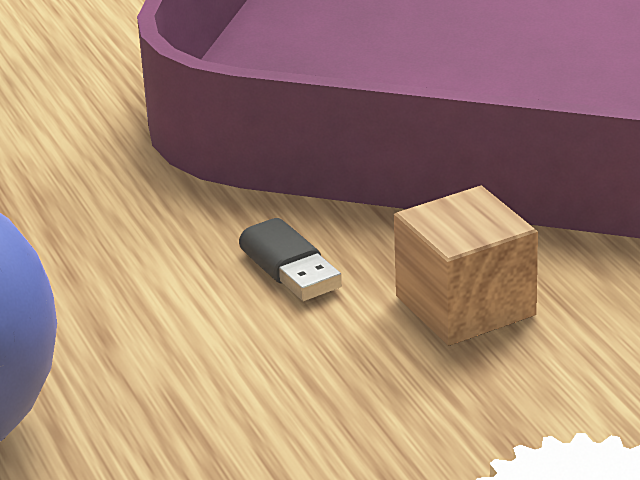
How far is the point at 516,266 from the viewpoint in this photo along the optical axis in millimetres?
496

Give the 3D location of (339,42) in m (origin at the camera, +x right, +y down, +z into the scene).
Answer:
(0.006, -0.063, 0.637)

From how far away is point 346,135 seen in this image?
548mm

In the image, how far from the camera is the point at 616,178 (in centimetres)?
52.9

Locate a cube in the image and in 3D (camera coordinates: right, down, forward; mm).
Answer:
(466, 264), at (36, 6, 488)

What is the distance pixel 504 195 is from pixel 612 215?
0.098 feet

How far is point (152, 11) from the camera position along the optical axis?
58.6 cm

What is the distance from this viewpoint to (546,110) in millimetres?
525

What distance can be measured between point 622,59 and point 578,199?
0.097 m

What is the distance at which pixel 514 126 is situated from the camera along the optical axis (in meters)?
0.531

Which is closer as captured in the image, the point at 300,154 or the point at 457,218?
the point at 457,218

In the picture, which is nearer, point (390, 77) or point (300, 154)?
point (300, 154)

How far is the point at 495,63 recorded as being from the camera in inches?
24.42

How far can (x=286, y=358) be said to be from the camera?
0.497 meters

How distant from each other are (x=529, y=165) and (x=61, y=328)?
5.20 inches

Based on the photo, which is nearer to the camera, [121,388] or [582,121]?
[121,388]

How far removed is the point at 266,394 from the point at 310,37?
0.187 m

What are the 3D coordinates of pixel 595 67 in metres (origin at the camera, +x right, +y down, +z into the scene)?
(0.085, -0.053, 0.615)
